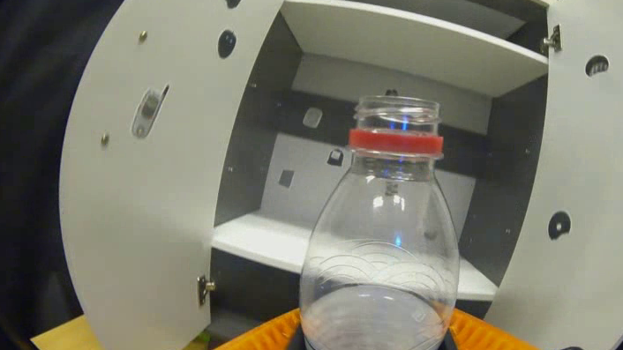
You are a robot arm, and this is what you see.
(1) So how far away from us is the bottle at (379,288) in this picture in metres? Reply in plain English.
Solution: 0.081m or so.
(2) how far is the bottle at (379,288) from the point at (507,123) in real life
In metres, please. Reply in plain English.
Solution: I get 0.561m.
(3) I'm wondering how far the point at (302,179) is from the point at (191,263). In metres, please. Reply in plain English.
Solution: I get 0.363m.
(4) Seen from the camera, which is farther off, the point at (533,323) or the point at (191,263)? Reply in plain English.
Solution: It would be the point at (191,263).
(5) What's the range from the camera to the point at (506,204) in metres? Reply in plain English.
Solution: 0.414m or so.
